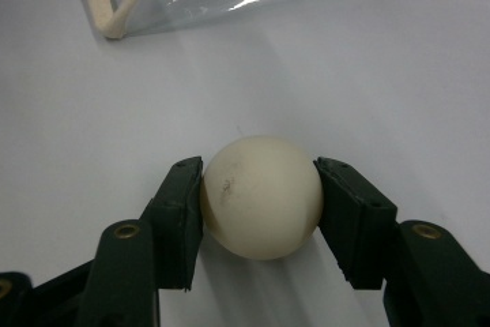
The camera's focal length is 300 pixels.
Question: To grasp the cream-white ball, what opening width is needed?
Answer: The width of the cream-white ball is 31mm.

